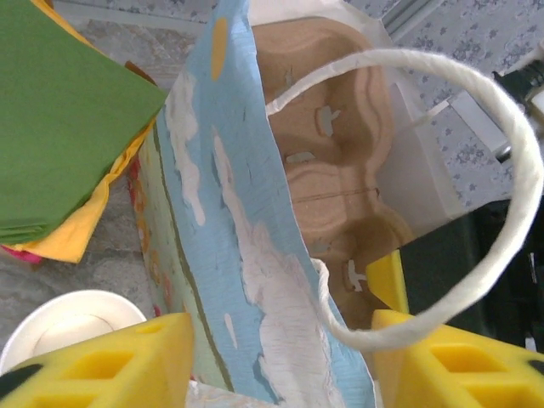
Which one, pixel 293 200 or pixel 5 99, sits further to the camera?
pixel 5 99

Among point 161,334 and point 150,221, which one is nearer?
point 161,334

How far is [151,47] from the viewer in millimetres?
433

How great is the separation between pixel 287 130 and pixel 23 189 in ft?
0.708

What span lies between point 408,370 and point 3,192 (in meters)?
0.305

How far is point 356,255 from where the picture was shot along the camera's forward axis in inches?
8.55

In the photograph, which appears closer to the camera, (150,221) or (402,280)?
(402,280)

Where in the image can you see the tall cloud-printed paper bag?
(229, 255)

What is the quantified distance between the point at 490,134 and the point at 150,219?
263 millimetres

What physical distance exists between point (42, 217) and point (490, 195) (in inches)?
26.41

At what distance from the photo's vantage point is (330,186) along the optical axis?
0.635 feet

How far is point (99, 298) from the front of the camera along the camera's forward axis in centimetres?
23.9

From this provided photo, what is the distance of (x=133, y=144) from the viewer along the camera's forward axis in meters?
0.314

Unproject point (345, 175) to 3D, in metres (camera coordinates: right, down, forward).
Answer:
(0.041, -0.017, 0.196)

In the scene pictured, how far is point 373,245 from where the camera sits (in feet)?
0.675

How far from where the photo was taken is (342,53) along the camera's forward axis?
0.658 feet

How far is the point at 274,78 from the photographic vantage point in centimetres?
20.0

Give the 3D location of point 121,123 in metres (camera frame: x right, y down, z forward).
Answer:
(-0.146, -0.076, 0.313)
